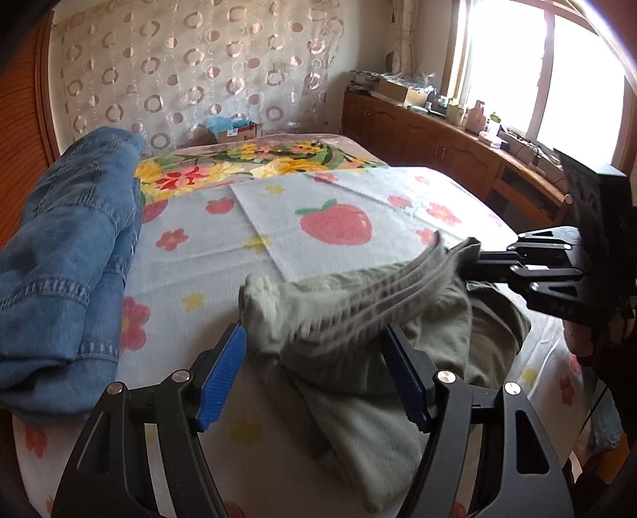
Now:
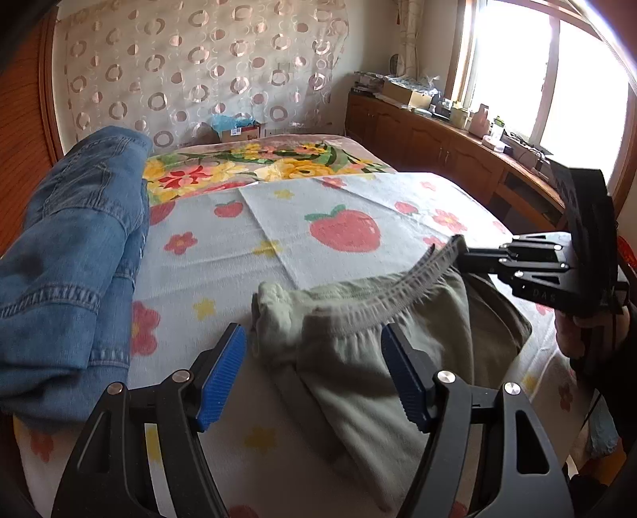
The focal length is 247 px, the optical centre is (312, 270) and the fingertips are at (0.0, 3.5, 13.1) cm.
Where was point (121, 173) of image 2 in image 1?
[112, 170]
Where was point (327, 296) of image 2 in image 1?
[316, 288]
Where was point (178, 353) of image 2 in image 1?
[166, 346]
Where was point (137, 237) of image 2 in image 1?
[129, 233]
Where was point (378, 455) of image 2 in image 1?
[365, 452]
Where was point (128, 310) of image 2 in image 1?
[118, 304]
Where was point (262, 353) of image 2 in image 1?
[248, 346]
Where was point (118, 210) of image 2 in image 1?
[108, 205]
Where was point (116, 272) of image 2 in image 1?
[107, 267]
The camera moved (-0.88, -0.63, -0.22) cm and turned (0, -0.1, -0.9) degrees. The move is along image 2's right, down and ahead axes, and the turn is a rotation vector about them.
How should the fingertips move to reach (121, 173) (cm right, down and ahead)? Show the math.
Match in image 1: (112, 170)
Lens distortion: too large to triangulate
Depth ≈ 14.9 cm
Right of the camera ≈ -16.1 cm
Down from the camera ≈ -8.1 cm
Offset = (right, down, depth) − fingertips = (-16.1, -8.1, 14.9) − (0.0, 3.5, 13.1) = (-16.1, -11.6, 1.8) cm
If I closed now, would that point be between the fingertips? no
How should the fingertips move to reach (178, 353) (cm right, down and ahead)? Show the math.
Match in image 1: (166, 346)
Lens distortion: too large to triangulate
Depth ≈ 14.6 cm
Right of the camera ≈ -9.3 cm
Down from the camera ≈ 5.8 cm
Offset = (right, down, depth) − fingertips = (-9.3, 5.8, 14.6) − (0.0, 3.5, 13.1) = (-9.3, 2.3, 1.5) cm
If I closed now, would that point be between the fingertips? no
